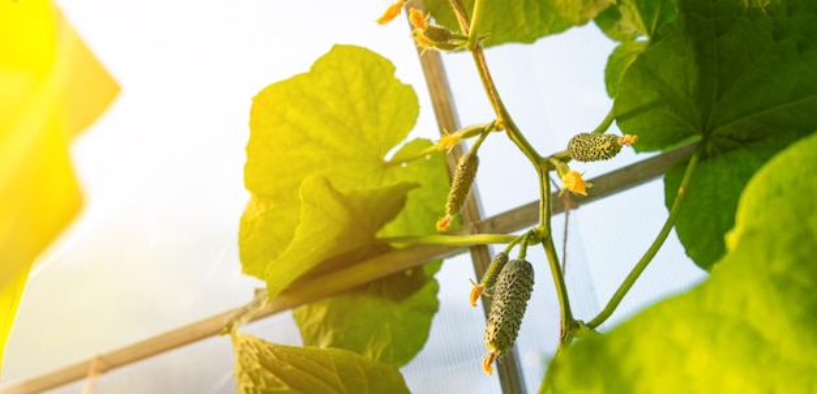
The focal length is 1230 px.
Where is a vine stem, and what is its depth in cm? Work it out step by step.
Pixel: (651, 248)
Edges: (594, 328), (700, 149)
Apparent size = sqrt((700 - 594)^2 + (328 - 149)^2) = 208 px
Real size ≈ 11.5 cm
Distance = focal length * real size / apparent size = 1230 * 11.5 / 208 = 68.0 cm
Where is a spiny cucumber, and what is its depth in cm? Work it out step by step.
Pixel: (507, 309)
Edges: (488, 373), (522, 260)
Apparent size = sqrt((522 - 488)^2 + (373 - 260)^2) = 118 px
Real size ≈ 6.2 cm
Distance = focal length * real size / apparent size = 1230 * 6.2 / 118 = 64.6 cm
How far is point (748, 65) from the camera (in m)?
0.729
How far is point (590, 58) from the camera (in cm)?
90.6
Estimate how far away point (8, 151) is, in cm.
72.2
